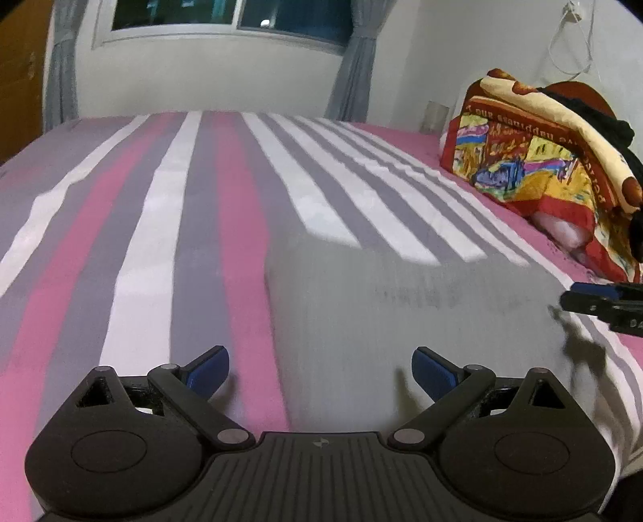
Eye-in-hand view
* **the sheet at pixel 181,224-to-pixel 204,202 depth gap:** 2 inches.
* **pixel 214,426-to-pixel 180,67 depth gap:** 52 inches.
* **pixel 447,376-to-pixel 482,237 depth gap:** 15 inches.
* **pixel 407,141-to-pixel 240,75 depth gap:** 18 inches.
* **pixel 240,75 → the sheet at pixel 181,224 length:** 71 inches.
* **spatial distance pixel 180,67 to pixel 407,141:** 57 inches.
